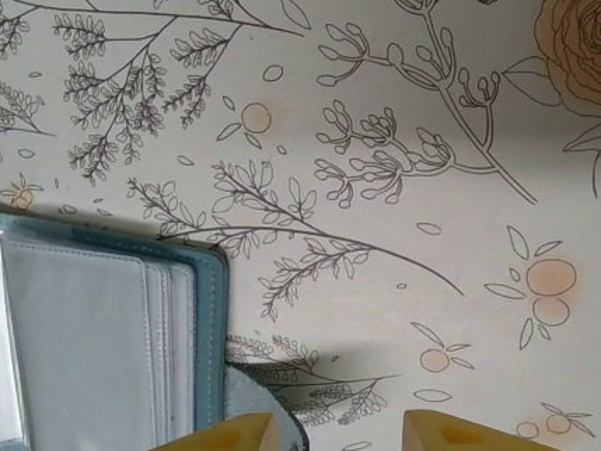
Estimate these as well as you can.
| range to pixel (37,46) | 0.178 metres |
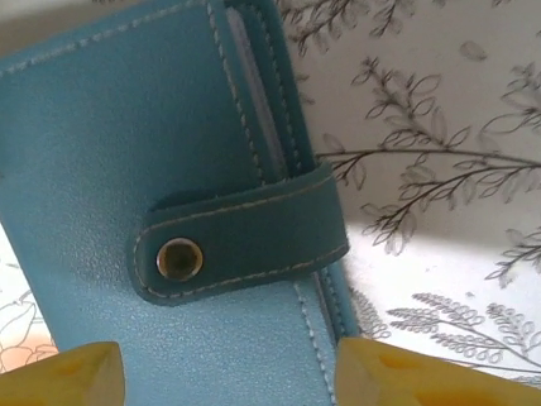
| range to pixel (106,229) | 0.108 metres |
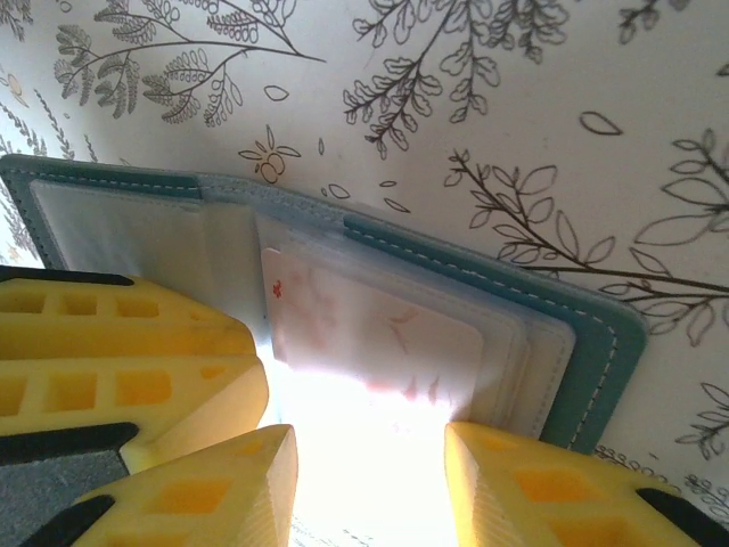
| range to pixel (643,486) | 0.063 metres |
